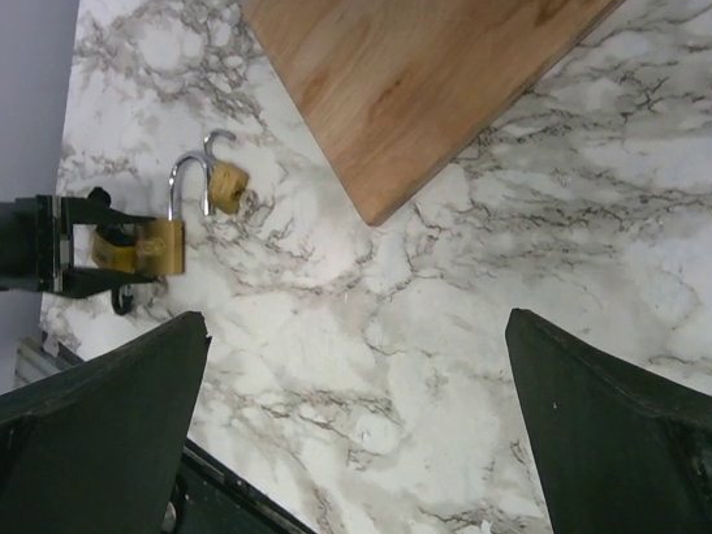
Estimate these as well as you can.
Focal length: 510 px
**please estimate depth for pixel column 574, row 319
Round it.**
Roughly 26 centimetres.

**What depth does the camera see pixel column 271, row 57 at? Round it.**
Somewhere near 39 centimetres.

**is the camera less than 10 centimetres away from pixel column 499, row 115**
nope

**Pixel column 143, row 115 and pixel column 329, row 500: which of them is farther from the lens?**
That would be pixel column 143, row 115.

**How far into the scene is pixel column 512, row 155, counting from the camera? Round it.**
Roughly 28 centimetres from the viewpoint.

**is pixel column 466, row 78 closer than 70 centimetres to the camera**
yep

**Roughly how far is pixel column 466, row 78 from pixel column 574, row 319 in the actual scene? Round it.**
I'd say 15 centimetres.

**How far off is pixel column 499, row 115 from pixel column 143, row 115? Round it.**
Somewhere around 38 centimetres.

